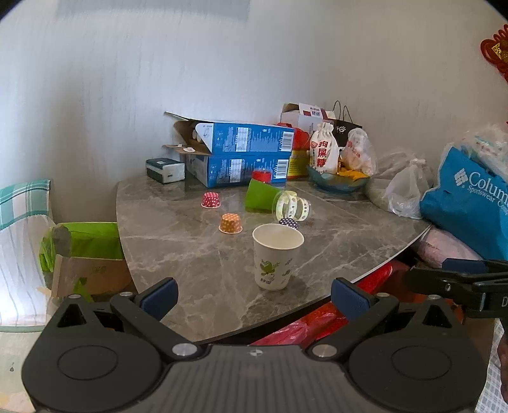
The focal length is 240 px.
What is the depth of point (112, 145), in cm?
71.0
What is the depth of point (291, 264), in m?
0.323
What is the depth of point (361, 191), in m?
0.828
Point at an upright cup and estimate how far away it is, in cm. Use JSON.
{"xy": [275, 256], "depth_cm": 30.5}
